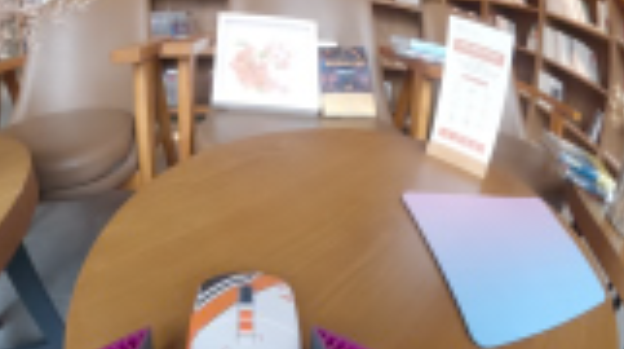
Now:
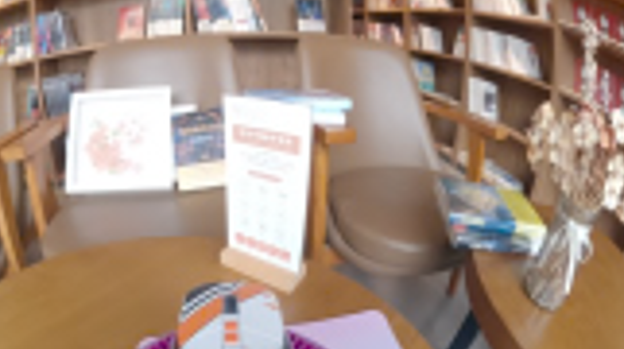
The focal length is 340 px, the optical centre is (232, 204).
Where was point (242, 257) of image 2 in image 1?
[442, 148]
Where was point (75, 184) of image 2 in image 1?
[222, 95]
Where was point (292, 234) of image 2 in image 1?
[489, 130]
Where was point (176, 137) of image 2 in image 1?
[322, 67]
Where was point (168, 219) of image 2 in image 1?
[325, 133]
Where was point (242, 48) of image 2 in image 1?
hidden
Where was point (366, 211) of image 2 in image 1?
hidden
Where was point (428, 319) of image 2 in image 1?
hidden
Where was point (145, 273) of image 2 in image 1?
[367, 150]
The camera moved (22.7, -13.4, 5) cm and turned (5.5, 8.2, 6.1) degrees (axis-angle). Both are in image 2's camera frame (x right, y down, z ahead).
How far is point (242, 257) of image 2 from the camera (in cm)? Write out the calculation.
Match in image 1: (442, 148)
Lens distortion: too large to triangulate
Depth ≈ 42.5 cm
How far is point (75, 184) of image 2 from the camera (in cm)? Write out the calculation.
Match in image 1: (222, 95)
Lens distortion: too large to triangulate
Depth ≈ 81.9 cm
